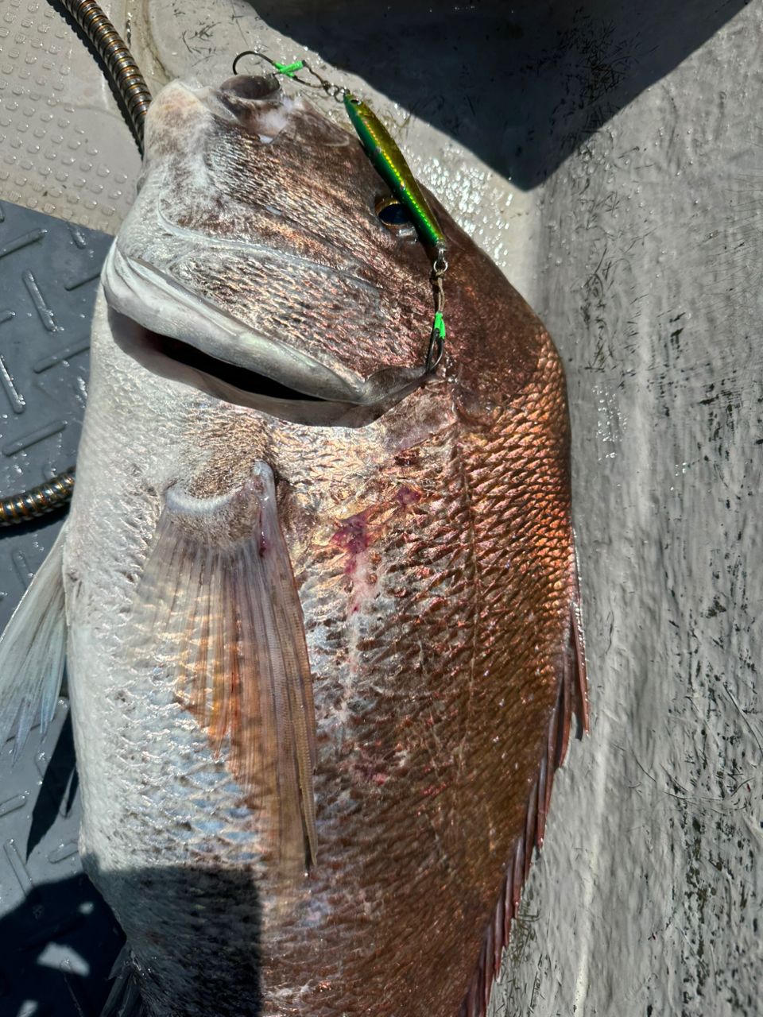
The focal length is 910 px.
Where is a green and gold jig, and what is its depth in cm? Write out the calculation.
Position in the image: (395, 181)
Endpoints: (306, 62), (443, 352)
Apparent size = √((443 - 306)² + (352 - 62)²) = 321 px
Real size ≈ 11.0 cm
Distance = focal length × real size / apparent size = 910 × 11.0 / 321 = 31.2 cm
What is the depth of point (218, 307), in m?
0.272
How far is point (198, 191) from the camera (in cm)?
28.5
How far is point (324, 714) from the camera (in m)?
0.286
